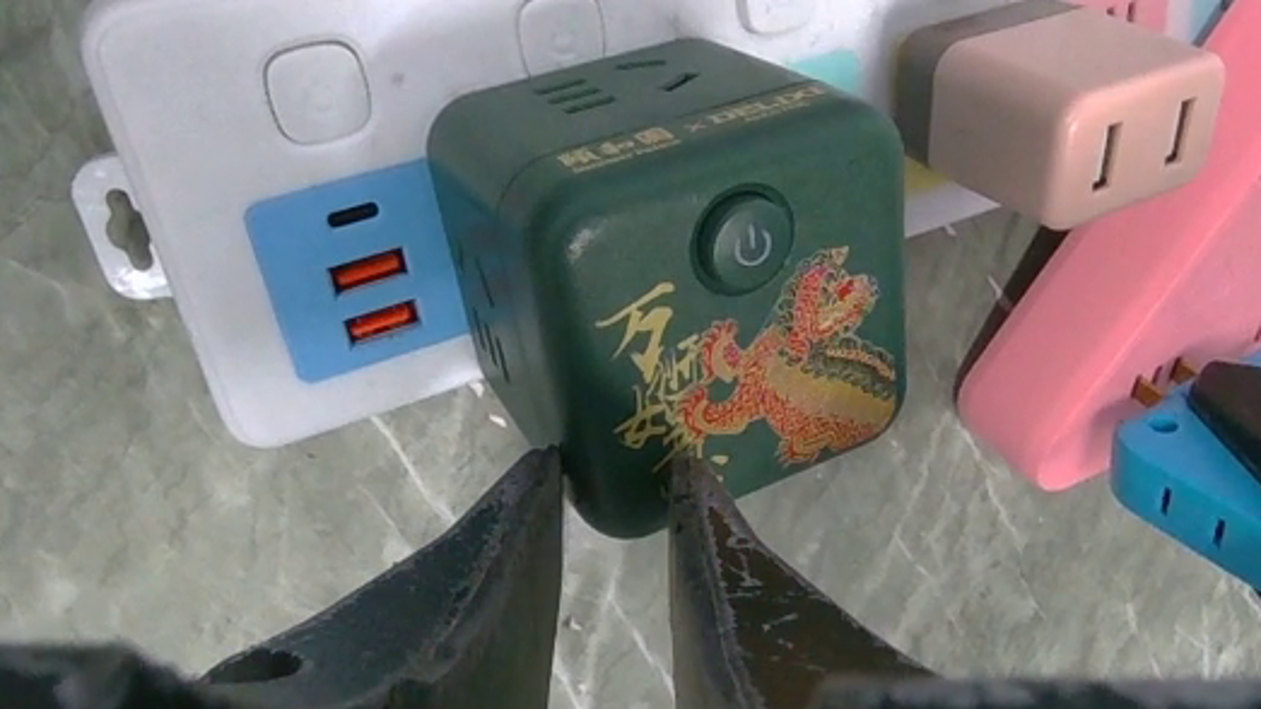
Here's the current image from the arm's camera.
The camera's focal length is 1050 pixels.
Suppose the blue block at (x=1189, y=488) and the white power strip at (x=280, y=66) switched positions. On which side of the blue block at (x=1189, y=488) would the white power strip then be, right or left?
Right
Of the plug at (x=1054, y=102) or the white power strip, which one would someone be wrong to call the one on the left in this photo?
The plug
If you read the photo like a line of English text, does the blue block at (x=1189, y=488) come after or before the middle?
After
